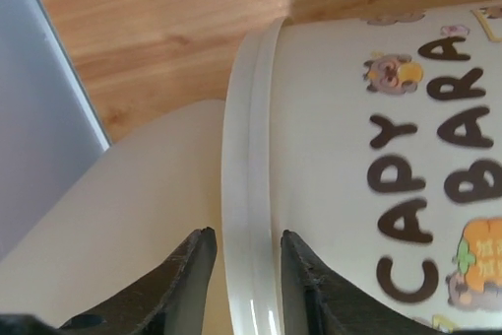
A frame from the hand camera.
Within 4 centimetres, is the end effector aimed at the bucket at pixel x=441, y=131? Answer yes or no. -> No
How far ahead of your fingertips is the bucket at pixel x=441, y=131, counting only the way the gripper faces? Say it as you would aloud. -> Three centimetres
